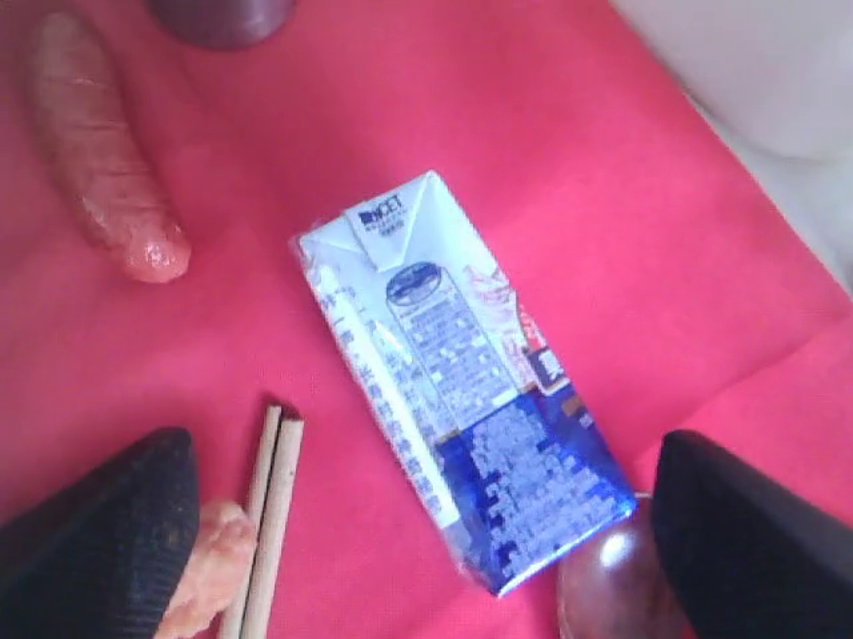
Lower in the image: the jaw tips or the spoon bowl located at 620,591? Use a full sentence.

In the image, the spoon bowl located at 620,591 appears lower than the jaw tips.

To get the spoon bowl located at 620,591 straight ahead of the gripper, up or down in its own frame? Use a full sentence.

To aim directly at the spoon bowl located at 620,591, the end effector must shift, in its own frame, down.

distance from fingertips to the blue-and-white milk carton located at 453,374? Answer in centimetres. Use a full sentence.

The separation between the fingertips and the blue-and-white milk carton located at 453,374 measures 4.7 cm.

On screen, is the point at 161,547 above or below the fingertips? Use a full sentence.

The point at 161,547 appears below the fingertips in the picture.

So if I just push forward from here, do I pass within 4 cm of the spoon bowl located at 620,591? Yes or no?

no

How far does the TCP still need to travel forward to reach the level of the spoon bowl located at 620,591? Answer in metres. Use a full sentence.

The spoon bowl located at 620,591 lies ahead of the gripper tips, along the gripper axis, by 0.049 m.

